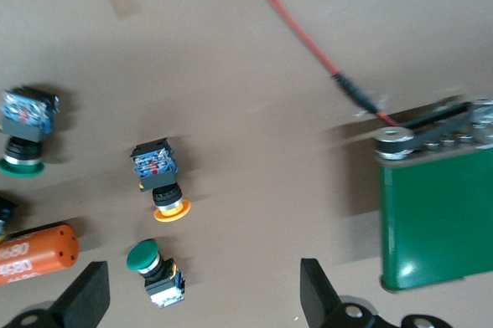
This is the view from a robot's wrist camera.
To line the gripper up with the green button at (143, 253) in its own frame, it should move 8.2 centimeters to the left and 7.6 centimeters down.
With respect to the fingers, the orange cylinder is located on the left.
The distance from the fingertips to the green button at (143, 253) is 21.8 centimeters.
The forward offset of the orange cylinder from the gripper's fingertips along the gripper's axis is 15.8 centimeters.
